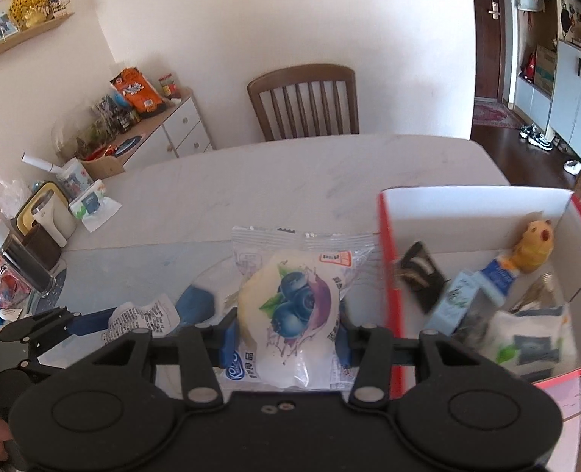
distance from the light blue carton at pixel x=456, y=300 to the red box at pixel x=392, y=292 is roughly 9.9cm
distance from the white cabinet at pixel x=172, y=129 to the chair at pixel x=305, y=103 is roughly 56.9cm
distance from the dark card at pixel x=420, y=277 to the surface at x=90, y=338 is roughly 49.6cm
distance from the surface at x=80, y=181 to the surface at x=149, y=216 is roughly 41.5cm
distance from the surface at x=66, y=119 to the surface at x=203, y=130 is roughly 66.6cm
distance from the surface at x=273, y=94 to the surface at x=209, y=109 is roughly 33.3cm
